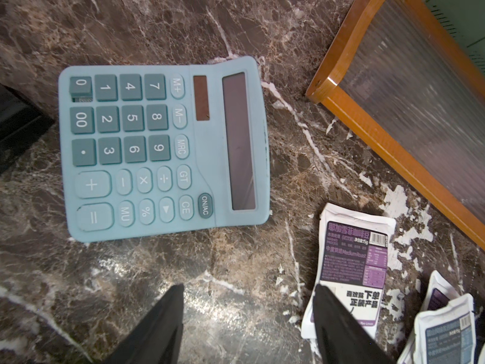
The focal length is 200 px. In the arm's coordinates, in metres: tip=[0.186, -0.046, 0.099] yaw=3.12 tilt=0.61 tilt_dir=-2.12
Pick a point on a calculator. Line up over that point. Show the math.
Calculator: at (159, 148)
Spot straight below the gripper: (215, 248)
Offset right in the picture: about -0.045 m
Offset up in the picture: about 0.077 m
Picture right, in the arm's axes = (cos(yaw), sin(yaw)) = (cos(3.12), sin(3.12)) = (-1.000, 0.022)
Picture up, in the arm's axes = (-sin(yaw), cos(yaw)) = (-0.022, -1.000)
Move = offset right * picture right + offset up * picture up = -0.045 * (-1.000, 0.022) + 0.077 * (-0.022, -1.000) = (0.043, -0.078) m
Goal = tip + move = (0.186, -0.046) + (0.043, -0.078) = (0.229, -0.124) m
Distance to move = sqrt(0.043^2 + (-0.078)^2) = 0.089 m
Already lined up (within 0.02 m)? 0.089 >= 0.02, so no
